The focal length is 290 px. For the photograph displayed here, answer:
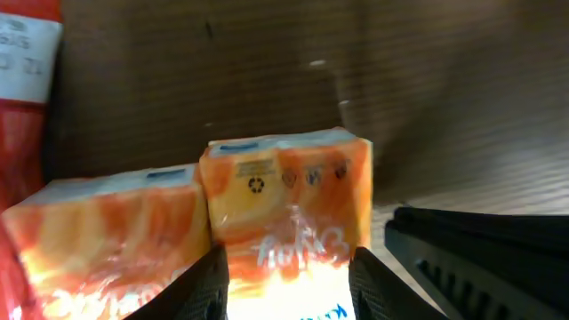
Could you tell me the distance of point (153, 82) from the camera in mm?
96

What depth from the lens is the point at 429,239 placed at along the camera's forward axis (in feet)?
0.303

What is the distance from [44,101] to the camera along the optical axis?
0.086 m

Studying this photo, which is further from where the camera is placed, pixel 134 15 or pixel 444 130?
pixel 444 130

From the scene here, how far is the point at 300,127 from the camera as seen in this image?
0.359 feet

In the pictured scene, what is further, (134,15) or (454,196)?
(454,196)

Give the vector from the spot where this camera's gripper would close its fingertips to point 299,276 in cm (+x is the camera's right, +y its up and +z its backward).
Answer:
(0.5, -0.4, 0.1)

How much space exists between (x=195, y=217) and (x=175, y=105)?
4.0 cm

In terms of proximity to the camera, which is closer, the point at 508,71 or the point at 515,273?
the point at 515,273

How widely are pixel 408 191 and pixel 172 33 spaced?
4.35 inches

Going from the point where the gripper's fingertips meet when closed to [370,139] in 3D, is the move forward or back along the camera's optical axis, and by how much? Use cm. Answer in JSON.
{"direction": "forward", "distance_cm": 2.0}

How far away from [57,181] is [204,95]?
0.189ft

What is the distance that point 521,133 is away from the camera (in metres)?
0.127

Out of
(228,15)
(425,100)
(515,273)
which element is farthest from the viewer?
(425,100)

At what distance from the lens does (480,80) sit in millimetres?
116

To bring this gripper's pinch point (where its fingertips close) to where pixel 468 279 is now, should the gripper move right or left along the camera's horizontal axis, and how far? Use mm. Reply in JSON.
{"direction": "right", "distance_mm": 53}

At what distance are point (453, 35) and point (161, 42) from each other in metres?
0.106

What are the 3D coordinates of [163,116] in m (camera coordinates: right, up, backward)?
(-0.043, 0.016, -0.100)

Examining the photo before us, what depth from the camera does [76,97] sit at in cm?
9.4

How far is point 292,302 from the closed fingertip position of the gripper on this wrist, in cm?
1.5

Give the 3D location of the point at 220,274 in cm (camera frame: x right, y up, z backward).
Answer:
(-2.0, -3.4, -8.7)

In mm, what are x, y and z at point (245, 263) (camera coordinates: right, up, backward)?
(-13, -32, -90)

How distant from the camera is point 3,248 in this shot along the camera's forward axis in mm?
78

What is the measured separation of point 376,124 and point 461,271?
0.191 feet

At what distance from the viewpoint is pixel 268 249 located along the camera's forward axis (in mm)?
89

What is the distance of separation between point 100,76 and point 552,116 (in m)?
0.182

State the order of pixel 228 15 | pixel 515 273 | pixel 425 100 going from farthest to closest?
pixel 425 100, pixel 228 15, pixel 515 273
